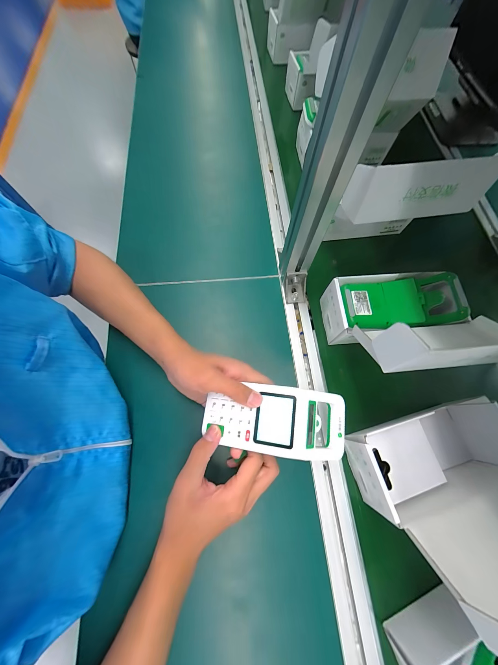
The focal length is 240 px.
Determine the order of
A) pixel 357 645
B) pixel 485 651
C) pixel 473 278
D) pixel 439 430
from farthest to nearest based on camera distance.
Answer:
pixel 473 278
pixel 439 430
pixel 357 645
pixel 485 651

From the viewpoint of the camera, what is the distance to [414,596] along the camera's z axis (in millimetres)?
295

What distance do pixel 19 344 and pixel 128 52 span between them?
1.98m

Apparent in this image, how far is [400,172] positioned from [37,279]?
1.483 feet

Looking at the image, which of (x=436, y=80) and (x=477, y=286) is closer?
(x=436, y=80)

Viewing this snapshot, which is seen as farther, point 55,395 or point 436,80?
point 436,80

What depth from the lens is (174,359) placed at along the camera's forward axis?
27.9cm

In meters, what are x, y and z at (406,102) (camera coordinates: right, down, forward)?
(0.288, -0.420, 0.436)

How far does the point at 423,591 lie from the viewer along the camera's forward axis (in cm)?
29.5

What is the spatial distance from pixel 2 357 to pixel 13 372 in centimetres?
1.7

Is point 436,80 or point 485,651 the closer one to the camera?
point 485,651

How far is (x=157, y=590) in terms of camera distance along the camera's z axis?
239 millimetres

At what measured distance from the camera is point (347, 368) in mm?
455

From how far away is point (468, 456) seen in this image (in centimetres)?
35.1

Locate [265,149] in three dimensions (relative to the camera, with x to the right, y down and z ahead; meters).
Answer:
(0.041, -0.456, 0.595)

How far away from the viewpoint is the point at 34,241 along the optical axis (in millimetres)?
287

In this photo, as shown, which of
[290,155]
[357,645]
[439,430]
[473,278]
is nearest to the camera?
[357,645]

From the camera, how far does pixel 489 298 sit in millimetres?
562

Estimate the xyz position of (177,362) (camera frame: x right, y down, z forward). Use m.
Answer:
(-0.082, 0.035, 0.276)

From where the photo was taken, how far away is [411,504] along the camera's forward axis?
0.933 ft

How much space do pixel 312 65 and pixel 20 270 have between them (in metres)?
0.76

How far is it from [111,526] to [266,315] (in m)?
0.36

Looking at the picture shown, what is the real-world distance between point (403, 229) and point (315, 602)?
61.4 cm
